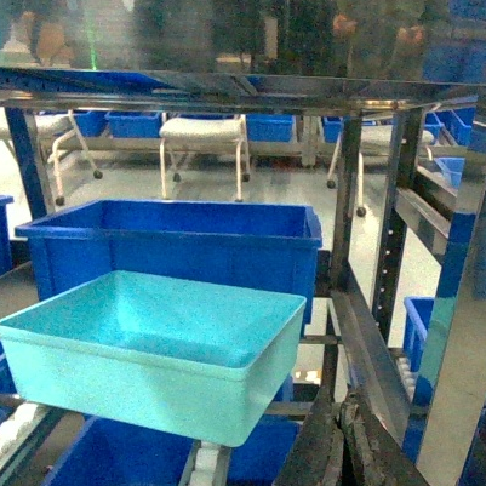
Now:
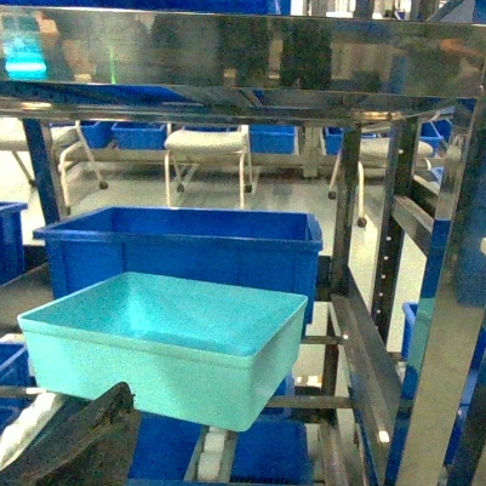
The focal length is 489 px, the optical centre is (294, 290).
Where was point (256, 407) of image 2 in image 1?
[252, 420]
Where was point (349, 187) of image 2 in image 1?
[349, 176]
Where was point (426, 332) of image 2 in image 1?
[439, 350]
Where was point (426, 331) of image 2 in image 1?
[439, 349]
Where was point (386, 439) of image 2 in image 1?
hidden
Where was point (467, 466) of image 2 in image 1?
out of view
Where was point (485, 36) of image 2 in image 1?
out of view
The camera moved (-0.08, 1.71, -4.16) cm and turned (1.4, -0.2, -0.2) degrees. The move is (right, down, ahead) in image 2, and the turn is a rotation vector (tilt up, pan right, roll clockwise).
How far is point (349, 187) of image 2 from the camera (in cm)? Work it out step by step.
Match in image 1: (349, 176)
Lens distortion: small
Without the rotation = (349, 176) rotated by (-1.4, 0.2, 0.2) degrees = (351, 189)
Disparity in x = 351 - 349 = 2 px, too small to triangulate
Depth ≈ 89.4 cm
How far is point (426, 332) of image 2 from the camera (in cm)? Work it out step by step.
Match in image 1: (439, 350)
Lens distortion: small
Without the rotation = (439, 350) rotated by (-1.4, 0.2, 0.2) degrees = (441, 363)
Disparity in y = 363 - 332 = 31 px
Pixels from centre = 363 - 290 = 73 px
Depth = (focal length · move down - pixels from centre · move ahead) / disparity = (489 · 1.71 - 73 · (-4.16)) / 31 = (836.19 - (-303.68)) / 31 = 1139.87 / 31 = 36.8 cm
